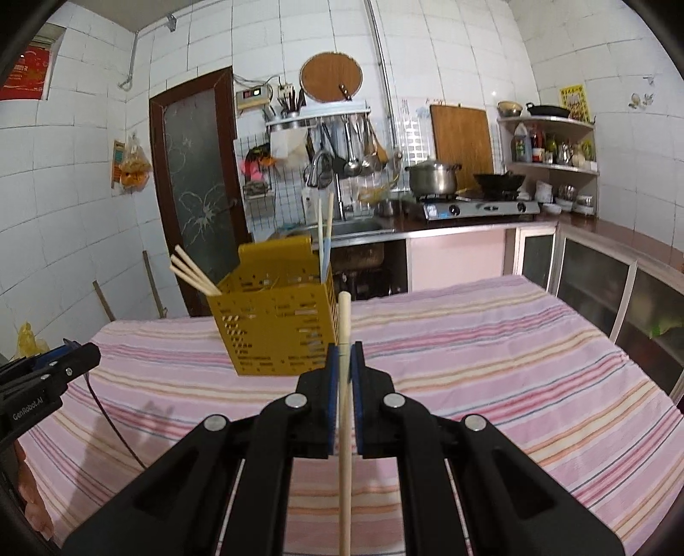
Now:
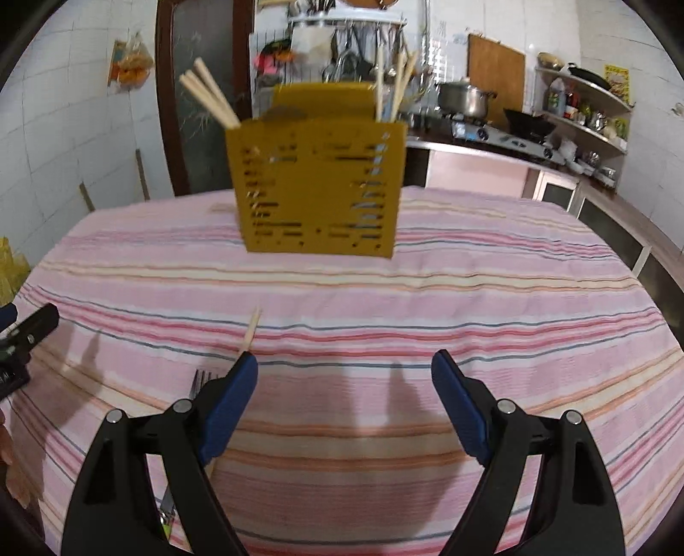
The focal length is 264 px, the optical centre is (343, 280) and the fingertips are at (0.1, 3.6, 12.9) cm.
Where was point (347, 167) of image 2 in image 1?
[291, 320]
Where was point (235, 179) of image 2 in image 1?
[220, 328]
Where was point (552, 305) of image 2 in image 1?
[471, 395]
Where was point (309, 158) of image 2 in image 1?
[264, 315]
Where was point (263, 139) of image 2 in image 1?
[232, 303]
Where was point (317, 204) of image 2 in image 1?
[277, 344]
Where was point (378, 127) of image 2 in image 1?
[306, 290]
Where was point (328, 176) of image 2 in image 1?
[280, 326]
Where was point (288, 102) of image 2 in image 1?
[250, 260]
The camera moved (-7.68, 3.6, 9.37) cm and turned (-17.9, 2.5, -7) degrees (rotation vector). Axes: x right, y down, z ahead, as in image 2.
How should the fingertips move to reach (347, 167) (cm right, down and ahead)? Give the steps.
Match in image 1: (291, 320)
Lens distortion: small
Without the rotation = (291, 320) rotated by (17.9, -2.5, 7) degrees = (279, 230)
Parallax in x = 279 - 347 = -68 px
Pixels from centre = 279 - 343 = -64 px
Depth = (focal length × move right - pixels from centre × move ahead) / parallax = (264 × (-7.68) - (-64) × 9.37) / (-68) = (-2027.52 - (-599.68)) / (-68) = -1427.84 / (-68) = 21.0 cm
Right of the camera ≈ 0.4 cm
Down from the camera ≈ -9.6 cm
From the fingertips = (right, down, depth) - fingertips = (0.4, -9.6, 21.0) - (0.1, 3.6, 12.9) = (0.3, -13.2, 8.1) cm
If I closed now, would that point be between the fingertips? no
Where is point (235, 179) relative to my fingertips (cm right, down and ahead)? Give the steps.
Match in image 1: (220, 328)
Lens distortion: too large to triangulate
Estimated depth ≈ 21.3 cm
Right of the camera ≈ -9.8 cm
Down from the camera ≈ -9.2 cm
From the fingertips = (right, down, depth) - fingertips = (-9.8, -9.2, 21.3) - (0.1, 3.6, 12.9) = (-9.9, -12.8, 8.4) cm
If I closed now, would that point be between the fingertips? no
